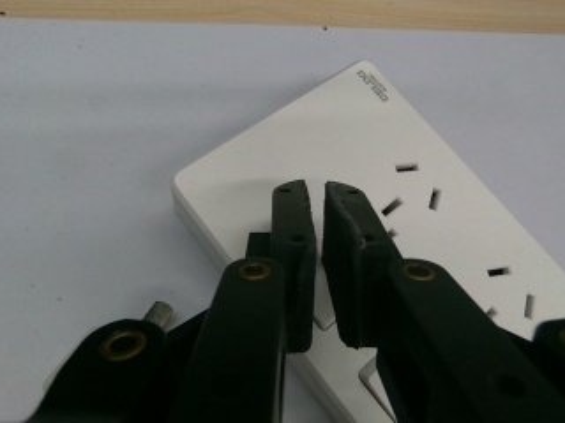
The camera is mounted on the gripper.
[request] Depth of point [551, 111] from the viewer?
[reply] ~177 millimetres
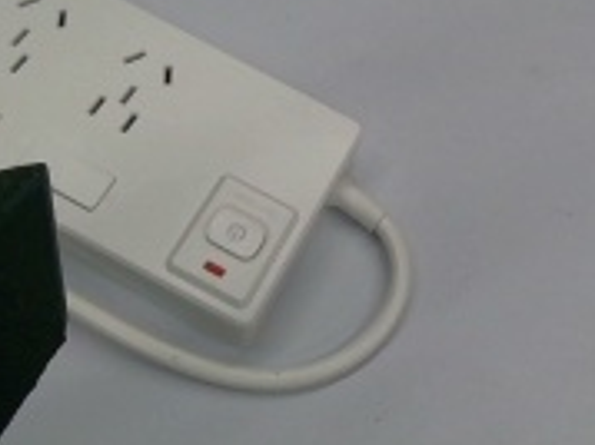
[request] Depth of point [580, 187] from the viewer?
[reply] ~283 millimetres
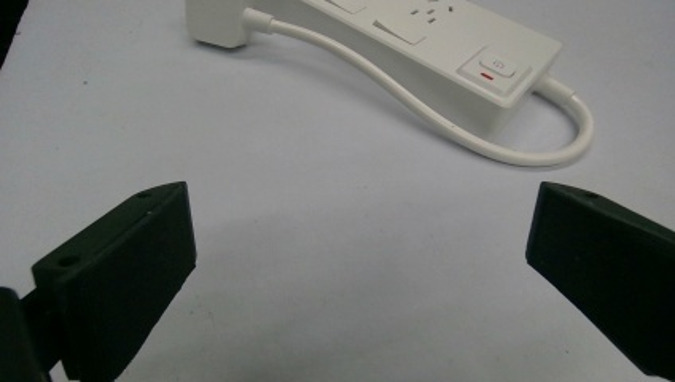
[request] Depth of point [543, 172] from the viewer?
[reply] ~175 millimetres
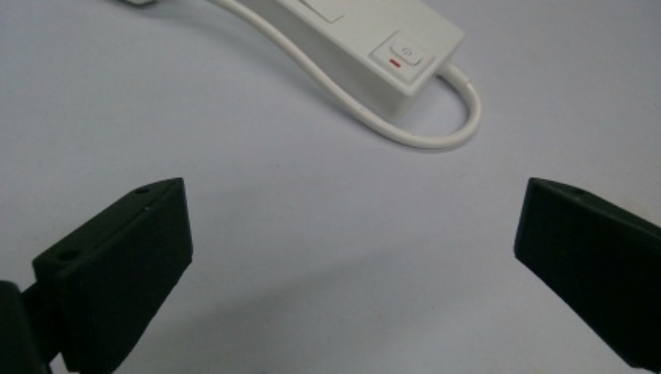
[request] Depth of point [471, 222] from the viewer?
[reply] ~182 millimetres
